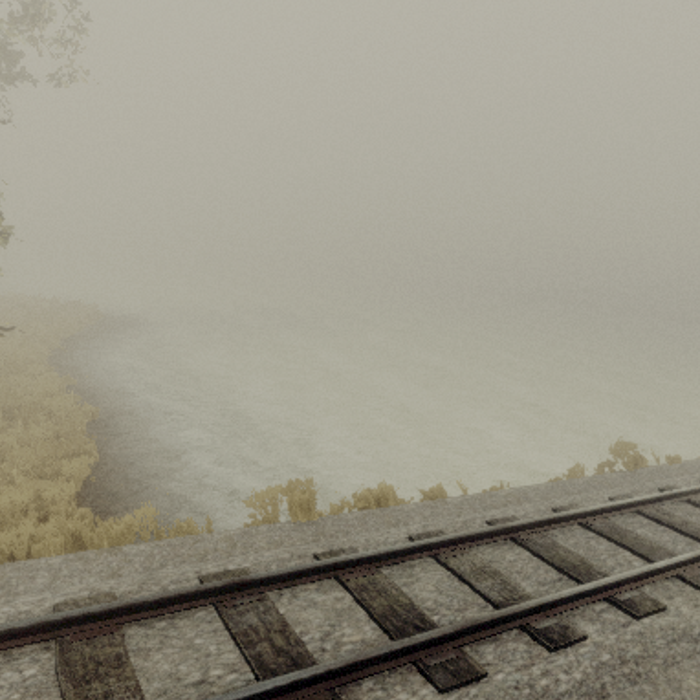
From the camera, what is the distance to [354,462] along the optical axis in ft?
42.4

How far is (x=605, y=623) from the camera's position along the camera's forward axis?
6028 mm

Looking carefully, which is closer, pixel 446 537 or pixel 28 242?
pixel 446 537

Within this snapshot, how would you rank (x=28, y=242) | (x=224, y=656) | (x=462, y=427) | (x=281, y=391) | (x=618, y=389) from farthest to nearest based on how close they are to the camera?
(x=28, y=242) → (x=618, y=389) → (x=281, y=391) → (x=462, y=427) → (x=224, y=656)

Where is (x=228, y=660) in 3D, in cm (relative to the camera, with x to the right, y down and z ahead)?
(-109, 279, 494)

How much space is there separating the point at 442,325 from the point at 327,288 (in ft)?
101

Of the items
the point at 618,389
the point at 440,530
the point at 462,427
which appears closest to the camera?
the point at 440,530

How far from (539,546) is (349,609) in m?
3.09

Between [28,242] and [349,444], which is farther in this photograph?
[28,242]

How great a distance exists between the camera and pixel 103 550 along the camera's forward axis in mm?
6864

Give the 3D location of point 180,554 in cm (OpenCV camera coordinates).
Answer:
(-207, 251, 692)

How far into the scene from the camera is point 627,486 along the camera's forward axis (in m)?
10.7

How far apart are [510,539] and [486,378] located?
18.1m

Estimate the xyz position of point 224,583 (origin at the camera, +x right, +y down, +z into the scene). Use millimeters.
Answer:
(-1278, 2395, 5734)

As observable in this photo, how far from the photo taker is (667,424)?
69.4 ft

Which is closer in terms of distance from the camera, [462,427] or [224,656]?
[224,656]

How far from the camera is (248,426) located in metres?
14.5

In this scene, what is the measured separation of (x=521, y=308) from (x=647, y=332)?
1719cm

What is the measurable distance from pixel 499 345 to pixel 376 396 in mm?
18072
